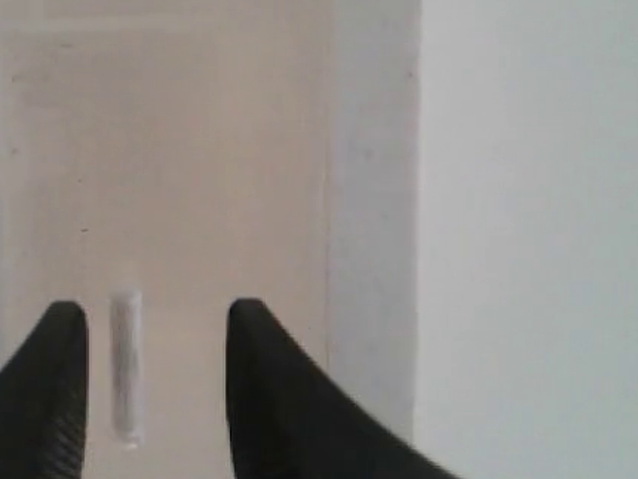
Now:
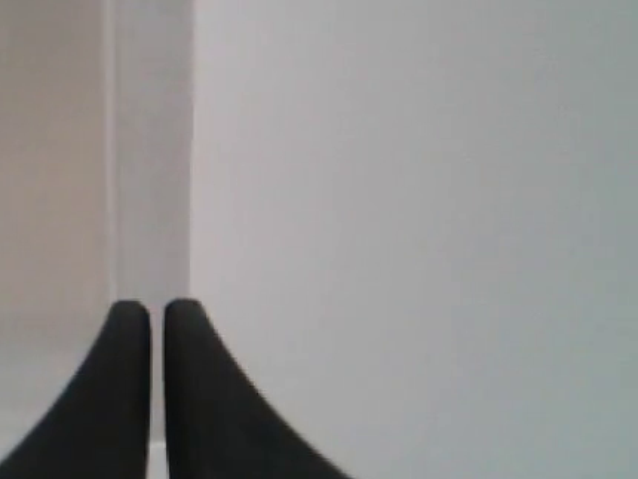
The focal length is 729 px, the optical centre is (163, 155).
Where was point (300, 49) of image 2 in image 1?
[537, 234]
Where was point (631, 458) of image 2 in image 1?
out of view
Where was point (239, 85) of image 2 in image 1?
[463, 277]
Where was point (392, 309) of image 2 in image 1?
out of view
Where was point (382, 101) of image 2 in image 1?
[637, 292]
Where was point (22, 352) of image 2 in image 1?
out of view
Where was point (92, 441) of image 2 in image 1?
on the gripper
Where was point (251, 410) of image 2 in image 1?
on the gripper
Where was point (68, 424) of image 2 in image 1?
on the gripper
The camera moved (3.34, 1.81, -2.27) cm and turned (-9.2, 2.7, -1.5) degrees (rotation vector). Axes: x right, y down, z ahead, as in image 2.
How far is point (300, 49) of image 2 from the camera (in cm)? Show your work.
Match in image 1: (537, 234)
Lens distortion: small
Corrected for the turn = (537, 234) rotated by (9.2, -2.7, 1.5) degrees = (492, 125)
Parallax in x = 492 − 300 = 192 px
Pixels from centre = 492 − 163 = 329 px
Depth = (focal length × move right − pixels from centre × move ahead) ÷ parallax = (729 × 3.34 − 329 × (-2.27)) ÷ 192 = (2434.86 − (-746.83)) ÷ 192 = 3181.69 ÷ 192 = 16.6 cm
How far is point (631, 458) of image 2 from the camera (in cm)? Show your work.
Match in image 1: out of view, so can't triangulate
Depth by eye ≈ 22.2 cm
